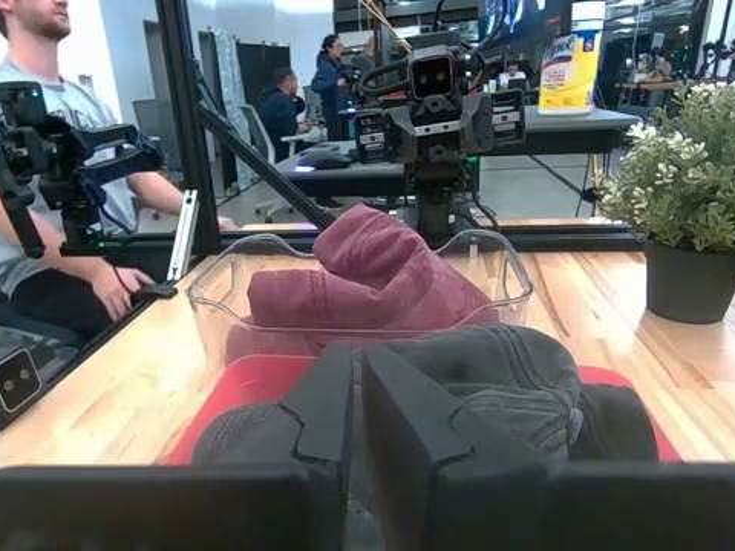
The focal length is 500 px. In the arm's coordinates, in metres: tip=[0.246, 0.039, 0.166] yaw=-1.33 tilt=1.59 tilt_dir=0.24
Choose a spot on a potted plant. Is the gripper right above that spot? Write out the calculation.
Potted plant: pixel (703, 192)
Spot straight below the gripper: below the picture
Offset right in the picture ≈ 0.313 m
Offset up in the picture ≈ 0.310 m
Picture right, in the arm's axes = (cos(yaw), sin(yaw)) = (cos(-1.33), sin(-1.33)) = (0.238, -0.971)
Picture up, in the arm's axes = (-sin(yaw), cos(yaw)) = (0.971, 0.238)
Move = offset right · picture right + offset up · picture up = 0.313 · (0.238, -0.971) + 0.310 · (0.971, 0.238) = (0.376, -0.230) m
Target = tip + move = (0.246, 0.039) + (0.376, -0.230) = (0.622, -0.191) m
Length of the move = √(0.376² + (-0.230)²) = 0.441 m
Lined up (within 0.02 m)? 0.441 ≥ 0.02, so no
